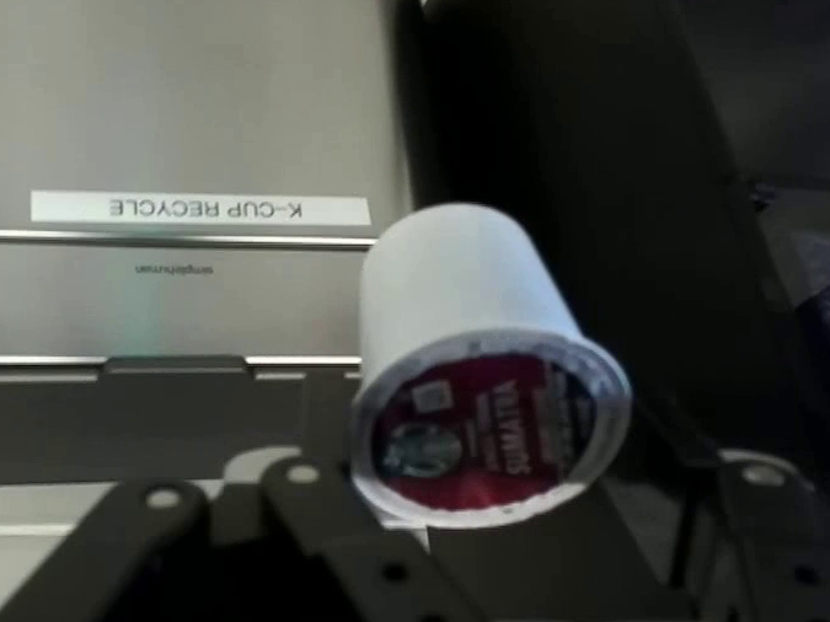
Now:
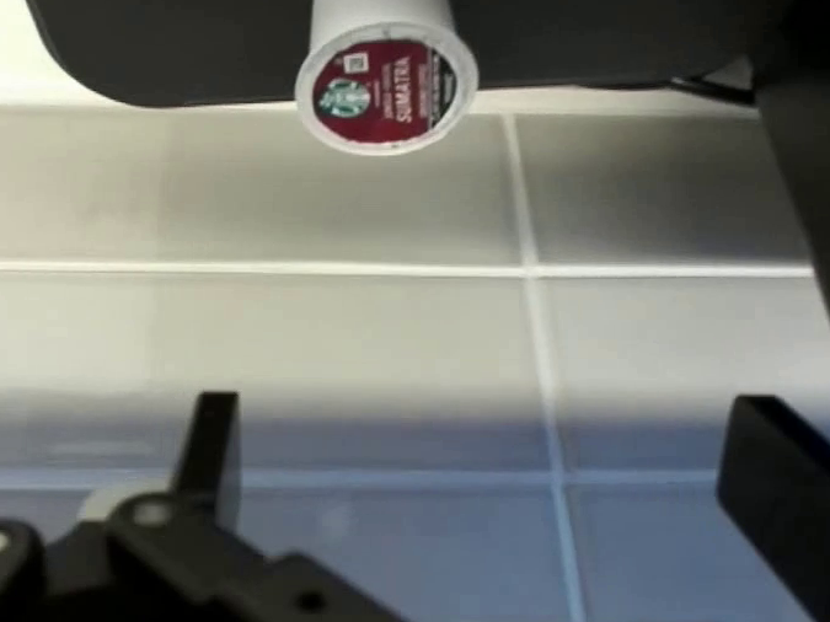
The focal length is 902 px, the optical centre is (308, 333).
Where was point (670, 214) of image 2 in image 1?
hidden
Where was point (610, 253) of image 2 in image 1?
hidden
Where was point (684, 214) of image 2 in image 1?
hidden
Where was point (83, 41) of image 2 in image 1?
out of view
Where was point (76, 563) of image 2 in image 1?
on the gripper
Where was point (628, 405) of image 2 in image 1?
out of view
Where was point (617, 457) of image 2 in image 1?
out of view
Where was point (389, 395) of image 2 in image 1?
out of view
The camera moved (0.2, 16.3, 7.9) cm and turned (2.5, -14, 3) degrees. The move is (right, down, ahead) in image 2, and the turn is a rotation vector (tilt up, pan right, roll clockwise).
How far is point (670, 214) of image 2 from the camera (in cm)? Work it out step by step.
Same point in image 1: hidden, so can't triangulate
Depth: about 45.0 cm
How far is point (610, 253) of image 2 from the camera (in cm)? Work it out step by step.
Same point in image 1: hidden, so can't triangulate
Depth: about 43.7 cm
